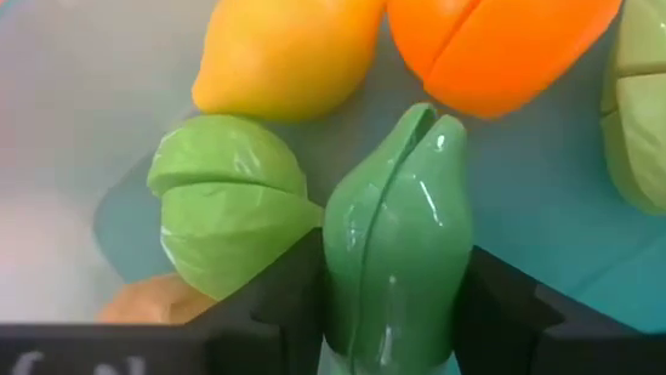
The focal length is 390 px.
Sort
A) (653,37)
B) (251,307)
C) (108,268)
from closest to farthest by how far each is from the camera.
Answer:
(251,307)
(653,37)
(108,268)

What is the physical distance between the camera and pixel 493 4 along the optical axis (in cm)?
8.7

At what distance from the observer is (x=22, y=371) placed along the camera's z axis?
0.035m

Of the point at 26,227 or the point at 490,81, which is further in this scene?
the point at 26,227

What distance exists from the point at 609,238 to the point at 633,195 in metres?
0.024

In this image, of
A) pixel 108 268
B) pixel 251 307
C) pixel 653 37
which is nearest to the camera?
pixel 251 307

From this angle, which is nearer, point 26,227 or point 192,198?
point 192,198

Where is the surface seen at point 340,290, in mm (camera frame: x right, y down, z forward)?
(2, 21, 80)

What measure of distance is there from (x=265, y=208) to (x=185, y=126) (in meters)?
0.033

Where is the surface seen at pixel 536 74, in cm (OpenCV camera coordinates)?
(4.9, -2.7, 9.2)

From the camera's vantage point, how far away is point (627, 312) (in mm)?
118

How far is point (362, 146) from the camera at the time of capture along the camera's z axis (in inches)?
5.36

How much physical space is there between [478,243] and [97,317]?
14.8 centimetres

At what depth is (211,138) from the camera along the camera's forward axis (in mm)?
104

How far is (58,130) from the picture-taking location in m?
0.166

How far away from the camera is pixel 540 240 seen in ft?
0.407

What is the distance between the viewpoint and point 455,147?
3.15 inches

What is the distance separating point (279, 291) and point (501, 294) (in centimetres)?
4.0

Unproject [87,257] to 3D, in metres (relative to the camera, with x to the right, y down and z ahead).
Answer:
(-0.098, 0.028, 0.159)

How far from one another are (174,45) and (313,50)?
8.2 centimetres

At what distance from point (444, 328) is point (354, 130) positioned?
2.97 inches

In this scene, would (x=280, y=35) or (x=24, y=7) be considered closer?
(x=280, y=35)

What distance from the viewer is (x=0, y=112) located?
0.171 metres
